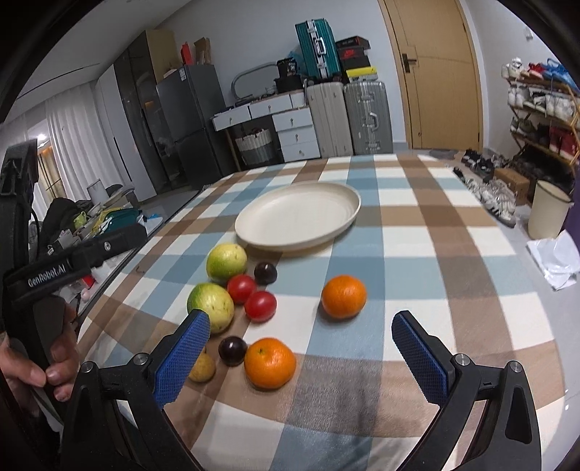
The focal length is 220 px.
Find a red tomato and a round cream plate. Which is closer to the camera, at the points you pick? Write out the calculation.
Red tomato: pixel (260, 304), depth ~ 20.8 cm
Round cream plate: pixel (297, 216), depth ~ 36.6 cm
Comparison: 20.8 < 36.6
Closer to the camera: red tomato
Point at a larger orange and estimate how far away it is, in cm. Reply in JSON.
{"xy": [268, 362], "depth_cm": 15.0}
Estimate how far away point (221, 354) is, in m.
0.17
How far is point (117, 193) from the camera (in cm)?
108.4
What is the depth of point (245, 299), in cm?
23.0
